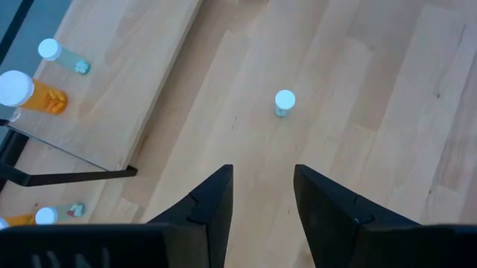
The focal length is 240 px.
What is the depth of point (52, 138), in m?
0.36
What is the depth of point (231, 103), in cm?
38.8
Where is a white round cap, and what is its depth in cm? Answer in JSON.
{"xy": [47, 214], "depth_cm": 32.3}
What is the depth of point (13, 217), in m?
0.35
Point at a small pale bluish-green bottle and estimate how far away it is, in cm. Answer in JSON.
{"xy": [52, 51], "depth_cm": 30.5}
